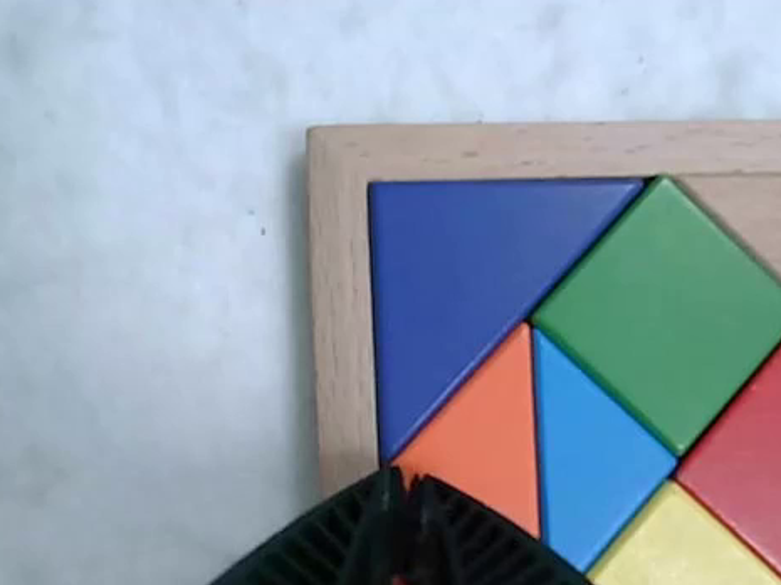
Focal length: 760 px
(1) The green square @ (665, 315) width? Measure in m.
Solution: 0.035 m
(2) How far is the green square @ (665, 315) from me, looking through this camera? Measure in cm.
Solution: 13.1 cm
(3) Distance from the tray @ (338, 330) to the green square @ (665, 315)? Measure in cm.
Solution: 5.6 cm
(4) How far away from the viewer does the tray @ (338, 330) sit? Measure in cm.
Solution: 12.7 cm
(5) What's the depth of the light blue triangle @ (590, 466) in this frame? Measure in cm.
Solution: 12.8 cm
